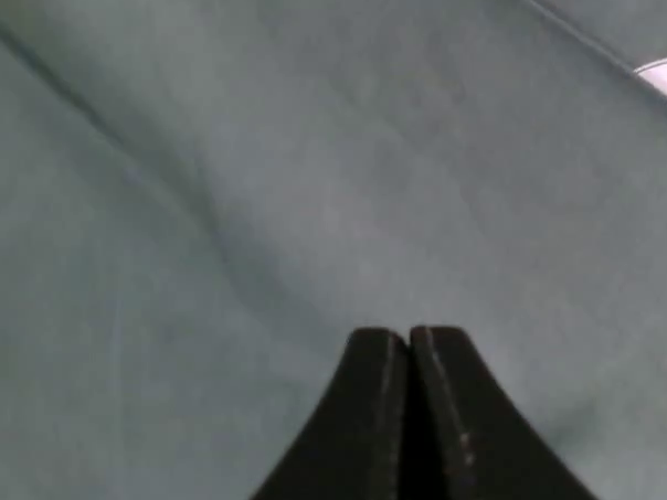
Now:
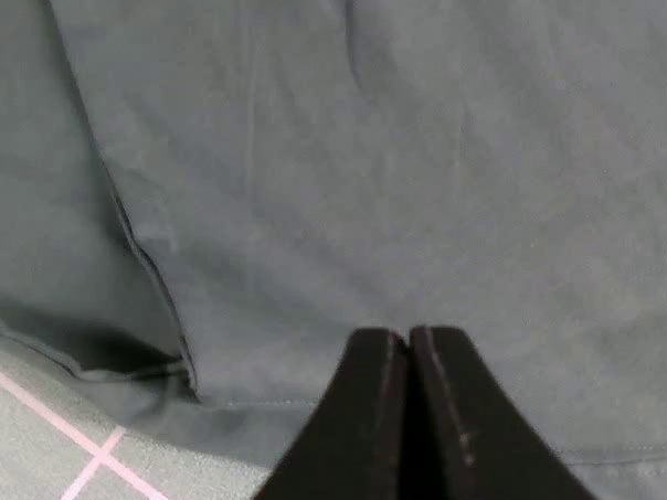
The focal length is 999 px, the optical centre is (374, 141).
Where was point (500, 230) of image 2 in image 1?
[525, 153]
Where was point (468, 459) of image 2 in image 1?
on the gripper
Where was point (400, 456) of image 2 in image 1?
on the gripper
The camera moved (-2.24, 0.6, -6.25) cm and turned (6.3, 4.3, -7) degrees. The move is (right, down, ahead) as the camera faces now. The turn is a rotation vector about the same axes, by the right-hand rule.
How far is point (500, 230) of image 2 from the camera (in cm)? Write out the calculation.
In image 1: (525, 153)
Lens distortion: small
With the camera's turn undone = (525, 153) rotated by (-6.3, -4.3, 7) degrees = (441, 276)
Parallax in x = 441 - 500 = -59 px
Pixels from centre = 441 - 374 = 67 px
Depth = (focal length * move right - pixels from centre * move ahead) / parallax = (999 * (-2.24) - 67 * (-6.25)) / (-59) = (-2237.76 - (-418.75)) / (-59) = -1819.01 / (-59) = 30.8 cm
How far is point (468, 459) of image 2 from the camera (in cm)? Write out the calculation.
In image 1: it moves with the camera, so can't triangulate
Estimated depth ≈ 8.5 cm
